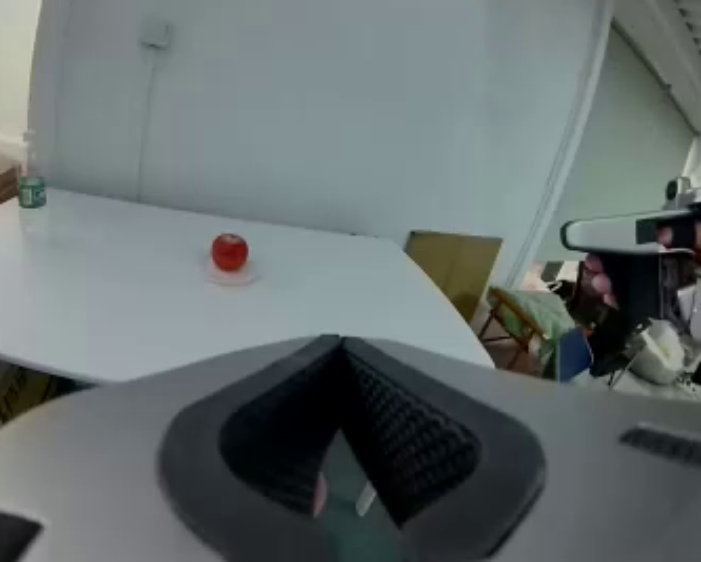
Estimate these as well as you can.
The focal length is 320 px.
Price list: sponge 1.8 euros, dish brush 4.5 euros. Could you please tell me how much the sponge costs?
1.8 euros
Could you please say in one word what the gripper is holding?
Nothing
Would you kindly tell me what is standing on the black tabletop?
The tabletop is white, not black; a bottle and a small plate with a round fruit are on it.
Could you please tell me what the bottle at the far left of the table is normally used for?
Holding liquid
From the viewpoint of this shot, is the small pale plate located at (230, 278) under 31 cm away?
nope
